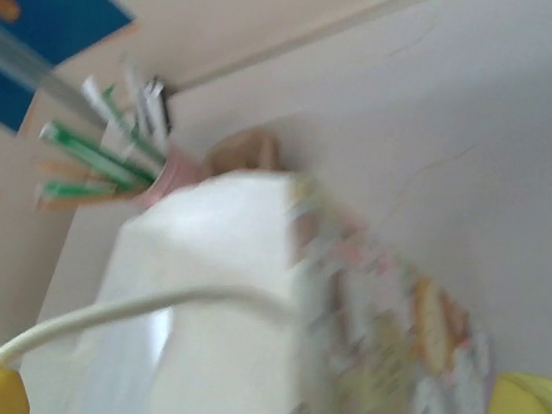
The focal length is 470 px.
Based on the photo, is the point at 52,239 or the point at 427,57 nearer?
the point at 427,57

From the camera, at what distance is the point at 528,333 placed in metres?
0.354

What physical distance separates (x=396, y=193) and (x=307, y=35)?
0.335 metres

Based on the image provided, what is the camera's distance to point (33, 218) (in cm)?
84.4

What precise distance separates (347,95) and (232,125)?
0.187 metres

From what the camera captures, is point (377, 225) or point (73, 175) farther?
point (73, 175)

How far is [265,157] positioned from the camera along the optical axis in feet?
1.710

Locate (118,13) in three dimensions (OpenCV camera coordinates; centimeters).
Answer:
(-24.8, -30.3, 73.2)

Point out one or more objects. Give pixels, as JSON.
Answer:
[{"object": "white bag", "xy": [231, 359]}]

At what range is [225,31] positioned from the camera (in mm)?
731

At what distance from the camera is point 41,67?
87.0cm

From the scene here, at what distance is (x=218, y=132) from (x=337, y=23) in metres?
0.227

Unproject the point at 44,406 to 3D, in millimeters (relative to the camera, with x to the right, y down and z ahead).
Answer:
(-337, 290, 647)

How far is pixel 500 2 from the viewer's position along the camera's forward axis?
1.672 feet

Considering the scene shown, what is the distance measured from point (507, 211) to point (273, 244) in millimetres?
301

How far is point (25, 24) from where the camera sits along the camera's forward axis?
2.571 ft

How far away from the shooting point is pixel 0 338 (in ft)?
2.522

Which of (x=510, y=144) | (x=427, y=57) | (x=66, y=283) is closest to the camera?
(x=510, y=144)
